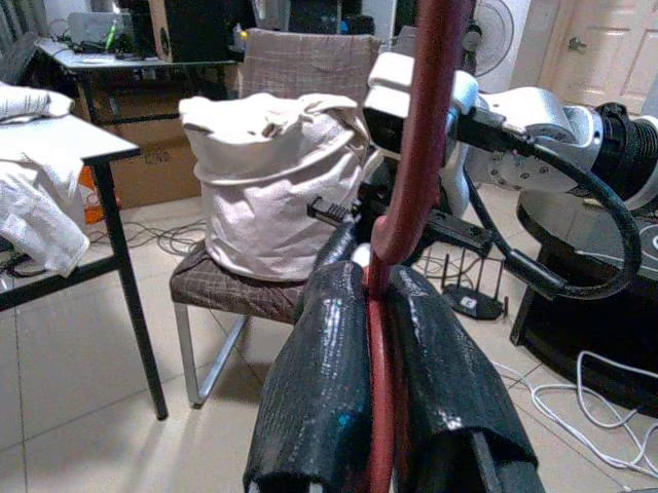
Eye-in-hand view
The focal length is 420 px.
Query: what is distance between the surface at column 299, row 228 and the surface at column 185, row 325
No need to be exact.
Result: 34 cm
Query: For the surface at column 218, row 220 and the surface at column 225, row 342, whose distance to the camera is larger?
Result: the surface at column 225, row 342
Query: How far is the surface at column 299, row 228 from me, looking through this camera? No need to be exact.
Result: 86 cm
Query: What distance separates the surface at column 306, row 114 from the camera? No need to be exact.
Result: 78 cm
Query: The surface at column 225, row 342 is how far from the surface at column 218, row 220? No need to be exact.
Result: 48 cm
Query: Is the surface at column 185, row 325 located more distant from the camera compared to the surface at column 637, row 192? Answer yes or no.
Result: yes
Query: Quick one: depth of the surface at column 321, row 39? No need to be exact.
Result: 101 cm
